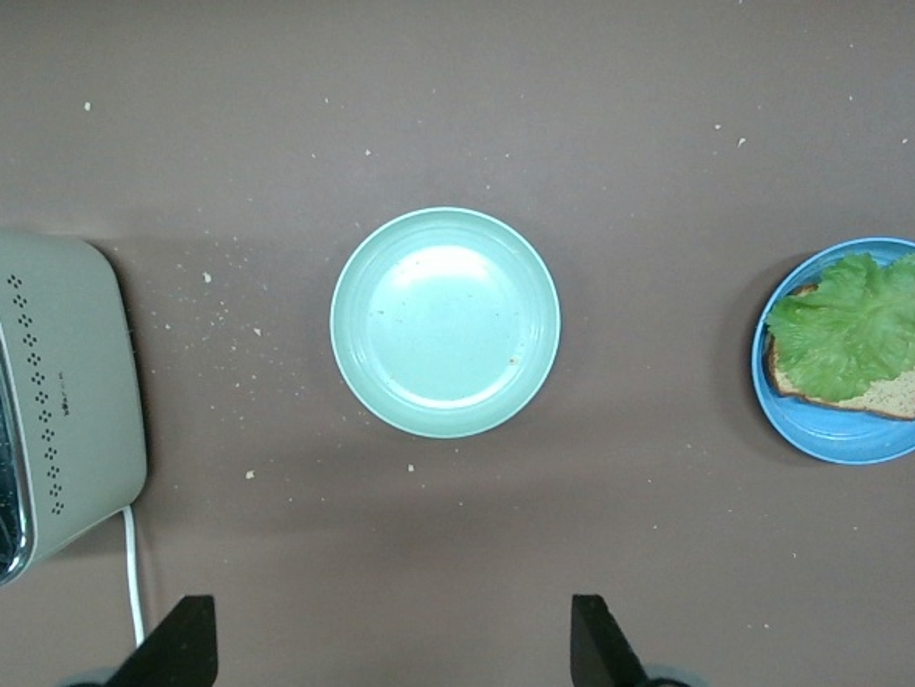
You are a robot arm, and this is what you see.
Input: which way does the toaster need to move to get to the pale green plate at [445, 302]? left or right?
Output: Right
Input: In this photo, which way must the toaster travel vertically to reach the pale green plate at [445, 302]: up or down?
Output: Up
